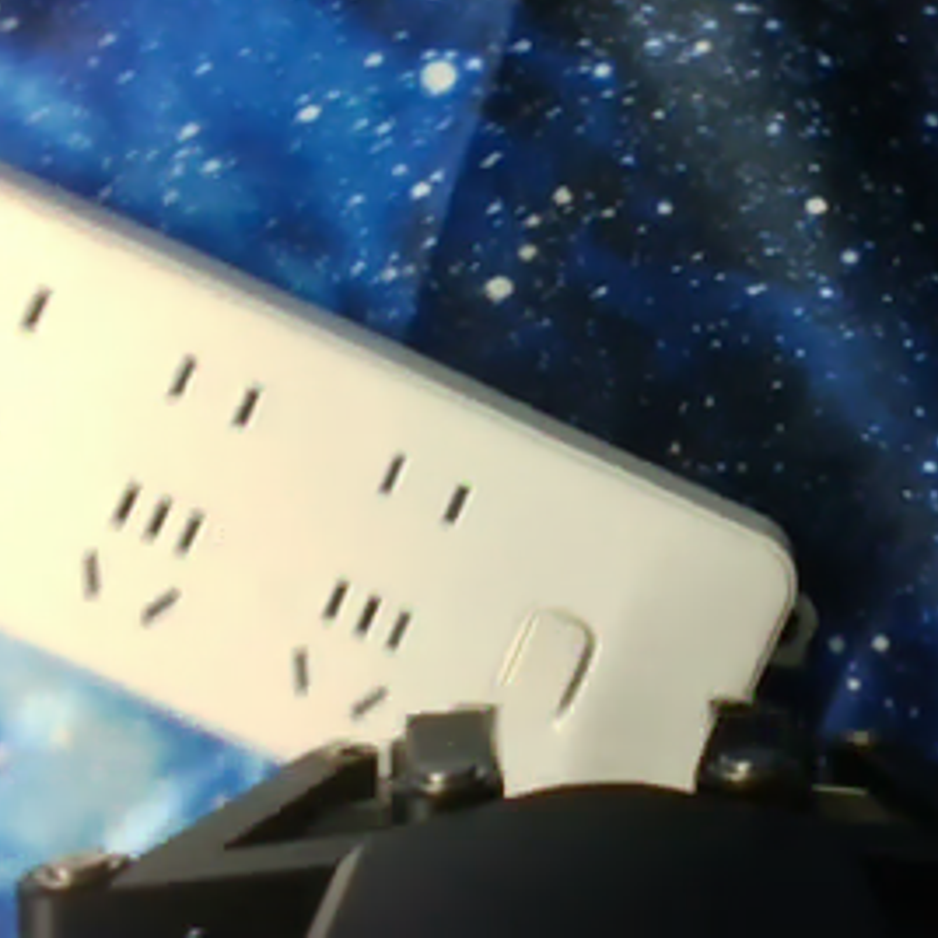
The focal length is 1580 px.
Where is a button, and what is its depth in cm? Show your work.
Pixel: (551, 656)
Edge pixels: (527, 713), (568, 616)
Apparent size = √((568 - 527)² + (713 - 616)²) = 105 px
Real size ≈ 1.9 cm
Depth = focal length · real size / apparent size = 1580 · 1.9 / 105 = 28.6 cm
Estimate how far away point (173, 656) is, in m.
0.288
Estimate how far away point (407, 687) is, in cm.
28.6
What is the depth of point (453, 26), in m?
0.308
